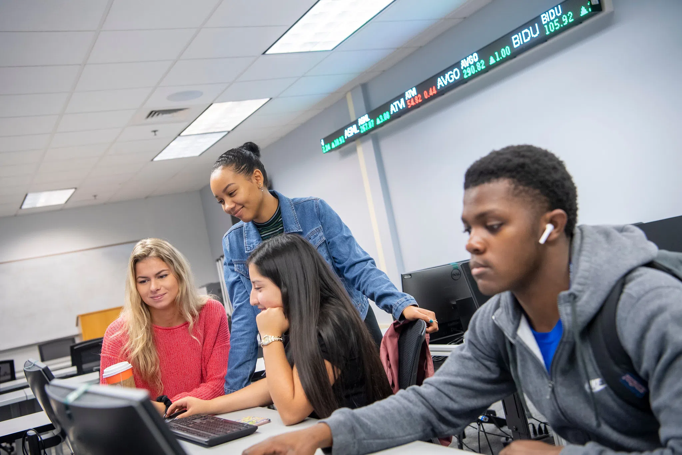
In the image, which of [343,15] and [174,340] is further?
[343,15]

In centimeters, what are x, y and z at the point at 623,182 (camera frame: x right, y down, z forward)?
(172, -27, 344)

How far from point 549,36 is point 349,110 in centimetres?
249

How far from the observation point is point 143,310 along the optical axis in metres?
2.07

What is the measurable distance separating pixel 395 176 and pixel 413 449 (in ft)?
14.4

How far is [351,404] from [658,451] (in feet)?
2.76

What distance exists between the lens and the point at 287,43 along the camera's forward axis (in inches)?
159

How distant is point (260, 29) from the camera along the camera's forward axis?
3.69m

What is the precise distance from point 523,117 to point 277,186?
4021 mm

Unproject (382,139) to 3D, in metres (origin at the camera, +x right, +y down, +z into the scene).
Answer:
(0.40, -0.84, 5.42)

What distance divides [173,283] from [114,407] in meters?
1.41

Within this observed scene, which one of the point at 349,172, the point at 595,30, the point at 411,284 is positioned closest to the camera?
the point at 411,284

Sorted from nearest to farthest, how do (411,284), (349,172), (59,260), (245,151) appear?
1. (245,151)
2. (411,284)
3. (349,172)
4. (59,260)

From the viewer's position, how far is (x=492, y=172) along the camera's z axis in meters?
0.91

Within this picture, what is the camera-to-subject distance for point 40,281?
8219mm

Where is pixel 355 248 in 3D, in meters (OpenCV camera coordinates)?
(0.05, 0.08, 2.07)

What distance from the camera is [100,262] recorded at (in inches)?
342

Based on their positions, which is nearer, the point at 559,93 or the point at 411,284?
the point at 411,284

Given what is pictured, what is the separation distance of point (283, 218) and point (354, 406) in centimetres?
85

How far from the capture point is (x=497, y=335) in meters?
1.05

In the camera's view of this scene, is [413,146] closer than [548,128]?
No

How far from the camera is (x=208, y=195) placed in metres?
9.23

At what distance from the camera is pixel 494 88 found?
4160mm
